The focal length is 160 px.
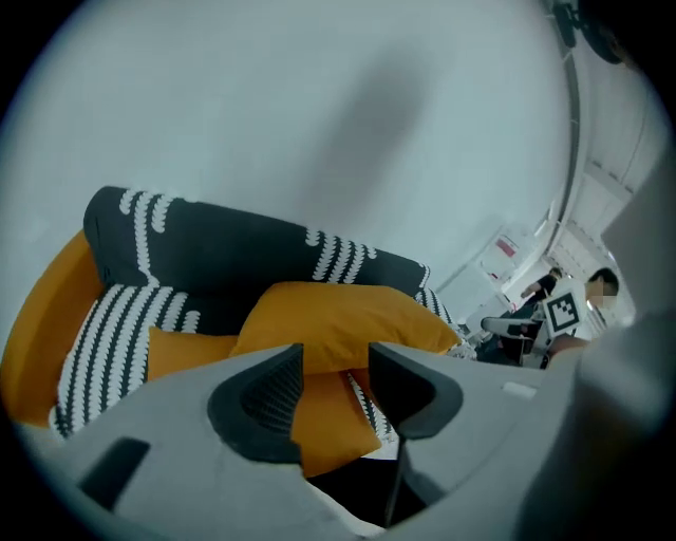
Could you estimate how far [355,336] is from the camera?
290mm

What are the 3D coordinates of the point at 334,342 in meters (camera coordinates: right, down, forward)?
(-0.006, 0.137, 0.274)

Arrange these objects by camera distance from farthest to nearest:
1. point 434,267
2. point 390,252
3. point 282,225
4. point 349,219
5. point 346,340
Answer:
point 434,267 > point 390,252 > point 349,219 > point 282,225 > point 346,340

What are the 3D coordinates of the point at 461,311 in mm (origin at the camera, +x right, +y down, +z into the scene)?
(978, 343, 1057)

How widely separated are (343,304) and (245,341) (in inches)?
8.24

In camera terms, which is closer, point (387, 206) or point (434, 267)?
point (387, 206)

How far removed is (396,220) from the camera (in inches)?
24.16

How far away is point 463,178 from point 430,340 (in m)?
0.689

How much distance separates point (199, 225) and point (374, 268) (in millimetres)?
640

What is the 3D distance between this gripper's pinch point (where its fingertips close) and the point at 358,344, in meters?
0.201

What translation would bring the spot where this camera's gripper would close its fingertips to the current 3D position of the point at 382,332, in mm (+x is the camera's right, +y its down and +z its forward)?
(86, 80, 201)

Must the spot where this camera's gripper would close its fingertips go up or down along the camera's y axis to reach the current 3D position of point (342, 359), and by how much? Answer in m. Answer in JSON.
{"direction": "down", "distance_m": 0.120}

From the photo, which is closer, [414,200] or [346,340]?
[346,340]

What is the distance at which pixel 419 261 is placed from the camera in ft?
2.823

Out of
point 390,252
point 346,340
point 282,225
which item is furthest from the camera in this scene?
point 390,252

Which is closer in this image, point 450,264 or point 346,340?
point 346,340

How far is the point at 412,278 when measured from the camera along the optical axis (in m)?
0.826

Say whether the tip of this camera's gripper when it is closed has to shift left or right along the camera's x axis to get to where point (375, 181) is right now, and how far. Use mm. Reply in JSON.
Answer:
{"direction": "right", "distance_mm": 116}

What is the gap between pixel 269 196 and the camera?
422mm

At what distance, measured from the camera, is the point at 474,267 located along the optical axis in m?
1.012

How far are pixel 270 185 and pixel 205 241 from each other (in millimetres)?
246

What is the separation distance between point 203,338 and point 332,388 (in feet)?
1.057

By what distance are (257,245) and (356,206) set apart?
34.8cm

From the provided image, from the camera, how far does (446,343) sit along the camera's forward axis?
0.343 m

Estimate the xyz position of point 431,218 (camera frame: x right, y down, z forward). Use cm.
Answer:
(43.1, -22.9, 65.4)

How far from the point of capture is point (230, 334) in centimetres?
41.3

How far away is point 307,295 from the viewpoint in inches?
14.74
